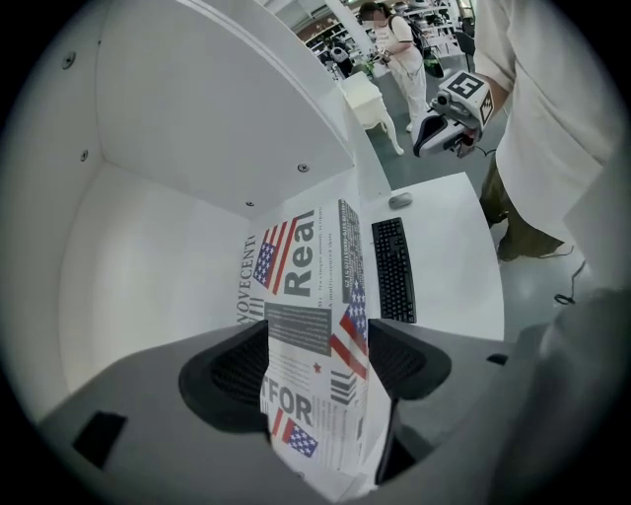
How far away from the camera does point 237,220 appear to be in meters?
0.265

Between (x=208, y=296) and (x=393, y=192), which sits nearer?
(x=208, y=296)

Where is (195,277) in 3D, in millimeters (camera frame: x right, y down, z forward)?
(-192, 43, 195)

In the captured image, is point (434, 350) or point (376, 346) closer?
point (434, 350)

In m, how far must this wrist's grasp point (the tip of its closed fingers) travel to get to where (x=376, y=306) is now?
0.530

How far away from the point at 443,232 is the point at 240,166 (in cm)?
68.5

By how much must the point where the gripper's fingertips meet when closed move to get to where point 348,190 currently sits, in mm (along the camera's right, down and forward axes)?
(28, -123, 54)

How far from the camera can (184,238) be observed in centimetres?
18.8

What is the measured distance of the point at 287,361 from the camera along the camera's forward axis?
118mm

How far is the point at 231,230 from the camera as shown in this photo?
0.255 m

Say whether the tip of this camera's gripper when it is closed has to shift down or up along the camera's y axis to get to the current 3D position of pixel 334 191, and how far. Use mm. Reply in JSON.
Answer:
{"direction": "up", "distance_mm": 127}

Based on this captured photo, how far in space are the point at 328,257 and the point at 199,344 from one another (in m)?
0.100

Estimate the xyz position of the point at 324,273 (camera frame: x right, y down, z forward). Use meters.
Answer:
(0.006, 0.019, 0.119)

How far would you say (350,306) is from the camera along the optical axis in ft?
0.329

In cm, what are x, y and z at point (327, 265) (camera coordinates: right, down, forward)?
(0.9, 1.2, 12.0)

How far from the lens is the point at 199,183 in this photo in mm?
178

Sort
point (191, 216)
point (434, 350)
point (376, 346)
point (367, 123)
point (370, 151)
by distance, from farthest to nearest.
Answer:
1. point (367, 123)
2. point (370, 151)
3. point (191, 216)
4. point (376, 346)
5. point (434, 350)

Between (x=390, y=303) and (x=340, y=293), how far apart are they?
1.702 feet

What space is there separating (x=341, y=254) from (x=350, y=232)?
22mm

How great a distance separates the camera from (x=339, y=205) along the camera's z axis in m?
0.128

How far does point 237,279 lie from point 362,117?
5.327ft

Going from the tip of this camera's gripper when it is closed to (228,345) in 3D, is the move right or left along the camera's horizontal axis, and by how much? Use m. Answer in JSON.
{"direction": "left", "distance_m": 0.043}

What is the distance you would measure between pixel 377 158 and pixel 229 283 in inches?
22.84

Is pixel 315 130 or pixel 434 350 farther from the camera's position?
pixel 315 130

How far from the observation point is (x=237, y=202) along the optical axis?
23.2cm

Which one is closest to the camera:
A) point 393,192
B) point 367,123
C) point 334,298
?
point 334,298

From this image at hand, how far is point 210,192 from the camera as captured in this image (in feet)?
0.657
